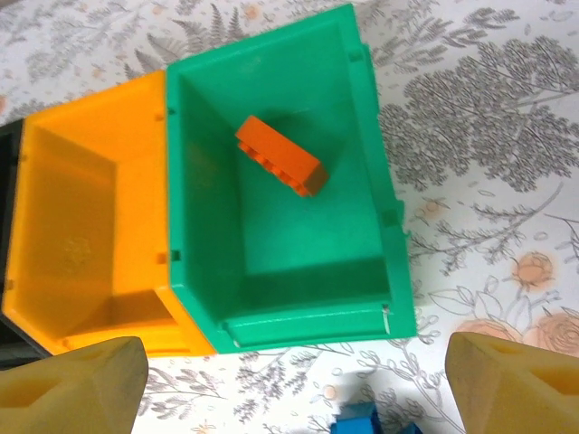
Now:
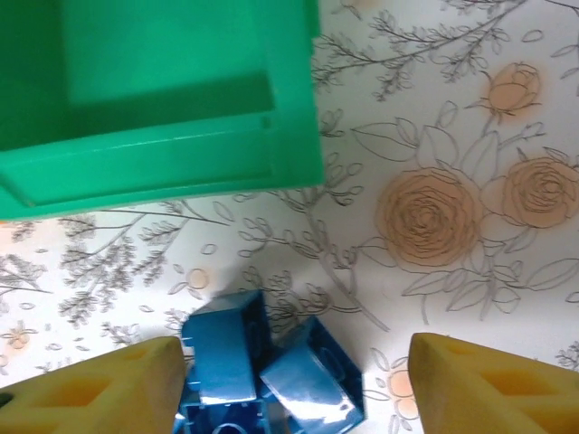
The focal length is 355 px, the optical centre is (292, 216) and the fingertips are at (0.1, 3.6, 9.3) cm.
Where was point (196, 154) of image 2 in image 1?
[343, 321]
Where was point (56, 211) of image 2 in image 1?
[252, 349]
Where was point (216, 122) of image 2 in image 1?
[356, 306]
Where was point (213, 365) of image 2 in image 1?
out of view
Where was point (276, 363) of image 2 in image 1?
out of view
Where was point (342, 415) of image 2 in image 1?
out of view
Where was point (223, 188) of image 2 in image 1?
[356, 339]
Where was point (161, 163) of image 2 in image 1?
[322, 326]
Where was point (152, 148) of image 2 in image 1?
[318, 319]
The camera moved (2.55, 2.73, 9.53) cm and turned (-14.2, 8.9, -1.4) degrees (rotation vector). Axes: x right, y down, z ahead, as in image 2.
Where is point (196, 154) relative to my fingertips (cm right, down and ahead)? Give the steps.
Same point in image 1: (343, 321)
Lens distortion: small
With the camera's turn undone = (343, 321) rotated by (14.2, -8.9, 1.4) degrees = (285, 230)
Shift in x = 285 - 196 = 89 px
Pixels from centre = 285 - 292 = -7 px
Depth = (focal length · move right - pixels from centre · move ahead) / shift = (355 · 2.55 - (-7) · 9.53) / 89 = (905.25 - (-66.71)) / 89 = 971.96 / 89 = 10.9 cm
Right of the camera = (x - centre x) · depth / focal length = (196 - 292) · 10.9 / 355 = -2.9 cm
Down from the camera = (y - centre y) · depth / focal length = (154 - 216) · 10.9 / 355 = -1.9 cm
From the fingertips = (right, down, depth) - fingertips = (-2.9, -1.9, 10.9) - (0.1, 3.6, 9.3) = (-3.0, -5.5, 1.6) cm
Would the fingertips close on that exact spot? no
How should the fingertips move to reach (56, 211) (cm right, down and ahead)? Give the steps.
Same point in image 1: (252, 349)
Lens distortion: small
With the camera's turn undone = (252, 349) rotated by (14.2, -8.9, 1.4) degrees = (196, 256)
Shift in x = 196 - 56 = 140 px
Pixels from centre = 196 - 292 = -96 px
Depth = (focal length · move right - pixels from centre · move ahead) / shift = (355 · 2.55 - (-96) · 9.53) / 140 = (905.25 - (-914.88)) / 140 = 1820.13 / 140 = 13.0 cm
Right of the camera ≈ -8.8 cm
Down from the camera ≈ -0.2 cm
From the fingertips = (right, down, depth) - fingertips = (-8.8, -0.2, 13.0) - (0.1, 3.6, 9.3) = (-8.9, -3.8, 3.7) cm
Would the fingertips close on that exact spot? no
